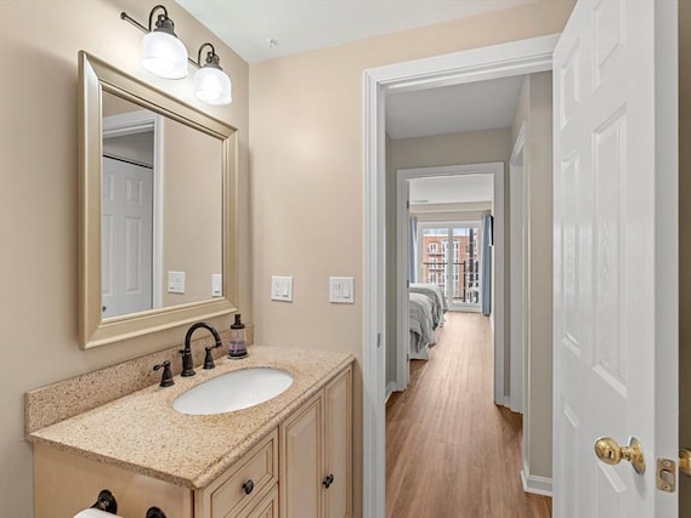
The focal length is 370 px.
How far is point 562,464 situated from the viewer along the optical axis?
1.30 meters

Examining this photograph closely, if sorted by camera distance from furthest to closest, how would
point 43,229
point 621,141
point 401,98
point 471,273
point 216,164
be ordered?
1. point 471,273
2. point 401,98
3. point 216,164
4. point 43,229
5. point 621,141

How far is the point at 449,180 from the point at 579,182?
4402 millimetres

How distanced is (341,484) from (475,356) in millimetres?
3698

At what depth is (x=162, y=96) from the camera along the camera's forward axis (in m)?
1.35

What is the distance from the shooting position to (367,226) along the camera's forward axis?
5.42 feet

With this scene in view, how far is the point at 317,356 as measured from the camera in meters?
1.65

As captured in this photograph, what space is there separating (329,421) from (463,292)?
7.66 metres

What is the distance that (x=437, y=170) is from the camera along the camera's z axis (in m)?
3.37

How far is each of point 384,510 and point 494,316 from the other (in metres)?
2.16

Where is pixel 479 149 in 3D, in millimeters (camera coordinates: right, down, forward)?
(1194, -975, 3260)

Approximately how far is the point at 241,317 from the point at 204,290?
0.27 m

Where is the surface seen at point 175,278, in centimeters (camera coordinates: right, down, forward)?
(-68, 8, 147)

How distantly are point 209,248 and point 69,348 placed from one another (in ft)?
2.19

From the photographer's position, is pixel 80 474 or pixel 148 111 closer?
pixel 80 474

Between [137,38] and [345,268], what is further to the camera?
[345,268]

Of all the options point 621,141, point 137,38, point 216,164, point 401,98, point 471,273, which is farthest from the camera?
point 471,273

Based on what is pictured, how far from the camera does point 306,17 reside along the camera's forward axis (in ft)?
5.02

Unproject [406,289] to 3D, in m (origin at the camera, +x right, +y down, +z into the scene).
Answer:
(0.60, 0.30, 3.58)

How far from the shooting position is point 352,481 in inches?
65.6

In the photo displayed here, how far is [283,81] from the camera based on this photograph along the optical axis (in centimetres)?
182

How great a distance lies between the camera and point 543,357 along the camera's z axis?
80.1 inches
